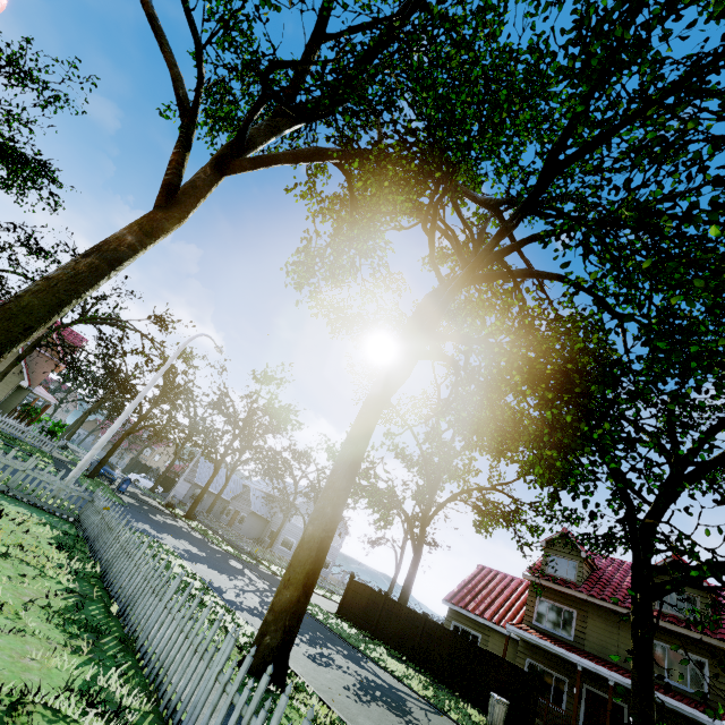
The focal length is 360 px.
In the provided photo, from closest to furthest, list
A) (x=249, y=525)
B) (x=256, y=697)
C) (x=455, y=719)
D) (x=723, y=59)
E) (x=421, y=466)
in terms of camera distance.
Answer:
(x=256, y=697) → (x=723, y=59) → (x=455, y=719) → (x=421, y=466) → (x=249, y=525)

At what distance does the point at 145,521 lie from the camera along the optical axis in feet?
64.2

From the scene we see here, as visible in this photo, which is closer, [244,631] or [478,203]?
[244,631]

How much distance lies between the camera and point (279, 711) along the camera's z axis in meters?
3.40

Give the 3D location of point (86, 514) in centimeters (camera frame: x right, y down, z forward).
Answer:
(-822, 454, 1080)

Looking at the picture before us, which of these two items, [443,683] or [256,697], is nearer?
[256,697]

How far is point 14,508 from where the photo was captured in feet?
30.1

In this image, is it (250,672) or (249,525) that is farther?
(249,525)

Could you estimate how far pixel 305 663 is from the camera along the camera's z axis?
9609 mm

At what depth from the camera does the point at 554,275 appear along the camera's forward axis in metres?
14.5

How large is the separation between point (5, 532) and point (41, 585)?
2.30m

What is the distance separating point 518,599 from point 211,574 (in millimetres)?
19158

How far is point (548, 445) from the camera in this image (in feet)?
48.3

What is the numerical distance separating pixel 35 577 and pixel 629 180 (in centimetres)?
1180

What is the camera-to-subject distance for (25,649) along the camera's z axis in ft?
13.1

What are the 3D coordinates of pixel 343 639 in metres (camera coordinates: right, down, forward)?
(-0.81, 12.01, 15.72)

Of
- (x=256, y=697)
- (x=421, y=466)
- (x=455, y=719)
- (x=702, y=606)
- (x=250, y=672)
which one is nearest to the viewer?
(x=256, y=697)

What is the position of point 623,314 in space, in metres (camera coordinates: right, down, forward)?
(11.36, -2.09, 15.77)

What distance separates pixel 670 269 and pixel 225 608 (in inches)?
523

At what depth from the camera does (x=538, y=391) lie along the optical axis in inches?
363

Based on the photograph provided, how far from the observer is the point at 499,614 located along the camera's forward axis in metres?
21.7

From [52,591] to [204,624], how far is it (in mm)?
3626

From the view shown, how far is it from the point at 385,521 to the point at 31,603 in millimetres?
18849
